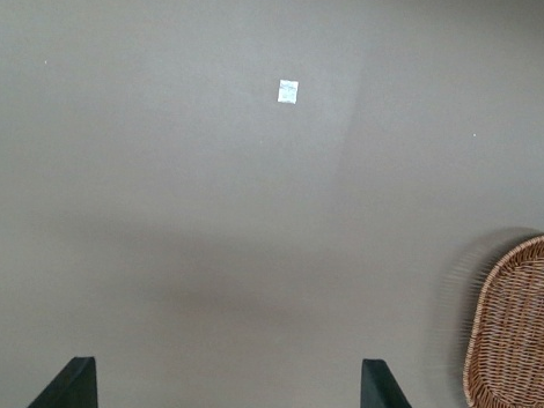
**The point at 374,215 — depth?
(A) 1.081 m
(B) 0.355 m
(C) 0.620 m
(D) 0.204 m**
(C) 0.620 m

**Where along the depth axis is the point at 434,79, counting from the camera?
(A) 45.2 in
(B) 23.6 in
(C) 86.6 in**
(B) 23.6 in

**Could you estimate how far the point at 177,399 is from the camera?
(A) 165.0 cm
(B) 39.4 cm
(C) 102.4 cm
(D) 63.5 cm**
(D) 63.5 cm

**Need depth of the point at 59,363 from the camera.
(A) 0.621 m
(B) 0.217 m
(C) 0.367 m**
(A) 0.621 m

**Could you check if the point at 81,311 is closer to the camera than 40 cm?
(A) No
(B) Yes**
(A) No

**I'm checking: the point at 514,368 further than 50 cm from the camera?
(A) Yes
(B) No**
(A) Yes

